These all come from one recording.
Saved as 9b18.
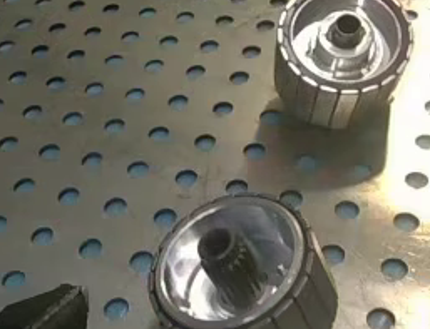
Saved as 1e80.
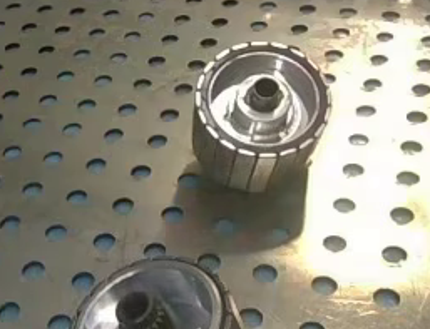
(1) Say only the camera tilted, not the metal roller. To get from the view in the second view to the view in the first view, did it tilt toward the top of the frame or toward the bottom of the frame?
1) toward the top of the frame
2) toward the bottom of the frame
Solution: 2)
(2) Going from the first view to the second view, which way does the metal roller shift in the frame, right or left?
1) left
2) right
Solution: 1)
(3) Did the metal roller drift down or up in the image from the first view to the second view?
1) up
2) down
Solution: 2)
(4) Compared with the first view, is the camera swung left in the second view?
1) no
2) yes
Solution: 1)
